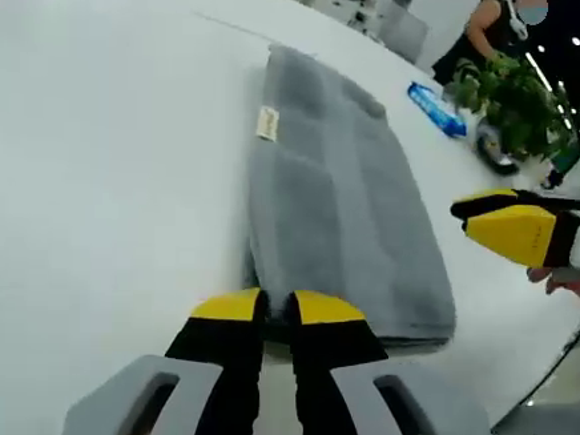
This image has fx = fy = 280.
**Let me know whether the point at (95, 354) is farther from the camera than 20 centimetres.**
no

**Estimate the distance that separates the point at (488, 120) and the point at (284, 156). Round it. Reply in plain English.**
I get 62 centimetres.

**Now find how far the point at (398, 125) is from the point at (95, 354). Round it. Reply in plain English.**
48 centimetres

**Is the point at (422, 265) less than 10 centimetres out from the lens?**
no

**30 centimetres: is the point at (488, 120) farther than that from the camera?**
yes

